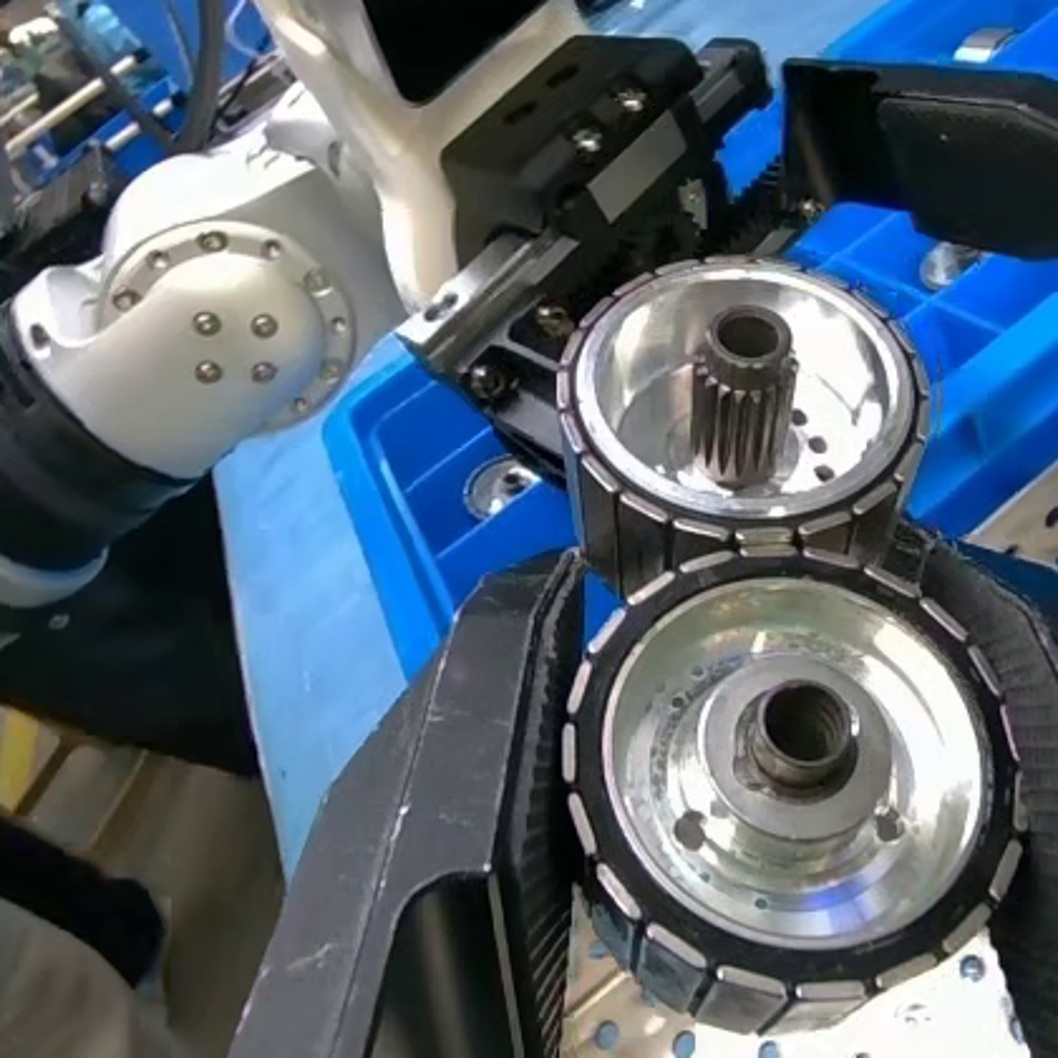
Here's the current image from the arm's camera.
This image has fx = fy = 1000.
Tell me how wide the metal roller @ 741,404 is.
About 0.035 metres, judging by the image.
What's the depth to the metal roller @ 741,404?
It's roughly 0.091 metres from the lens.
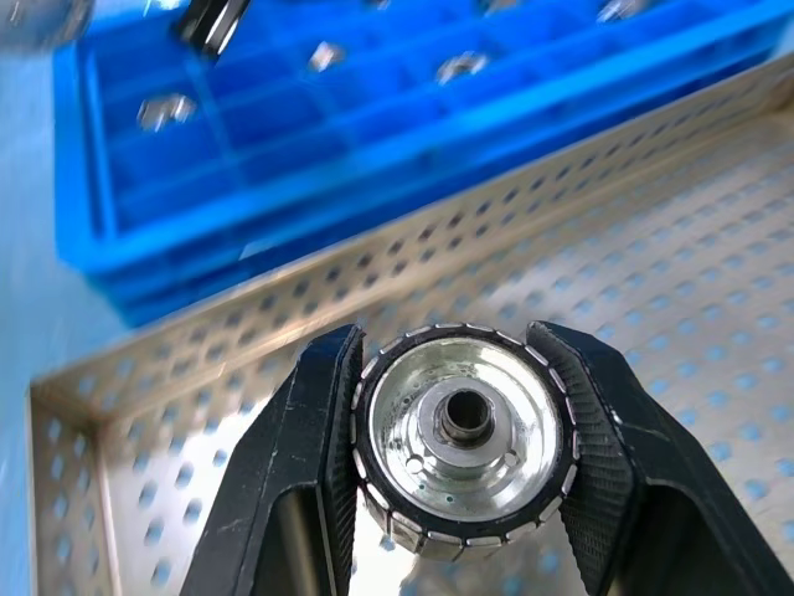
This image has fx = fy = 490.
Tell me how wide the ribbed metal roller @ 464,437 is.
About 0.034 metres, judging by the image.
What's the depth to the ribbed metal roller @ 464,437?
It's roughly 0.071 metres from the lens.
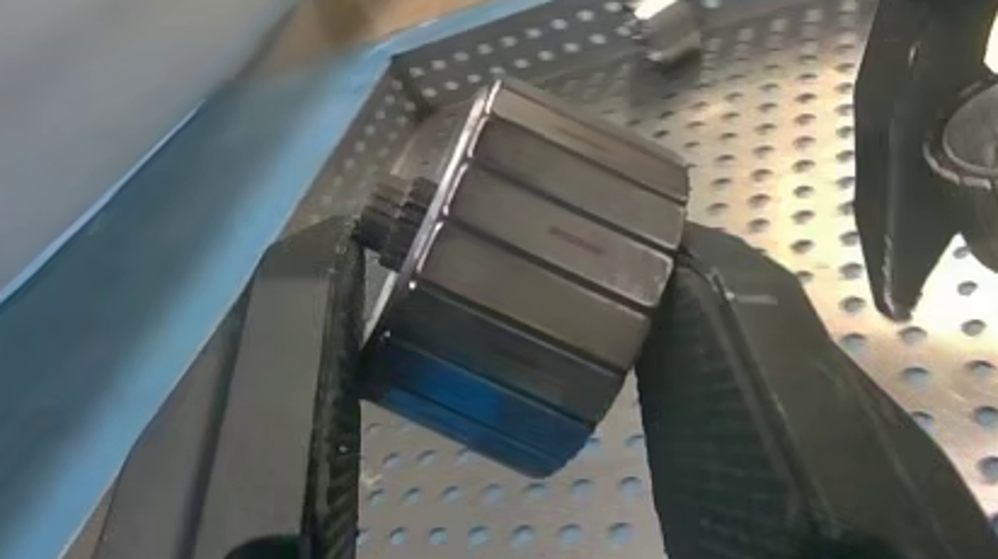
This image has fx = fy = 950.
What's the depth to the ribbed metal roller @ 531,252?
It's roughly 0.084 metres from the lens.
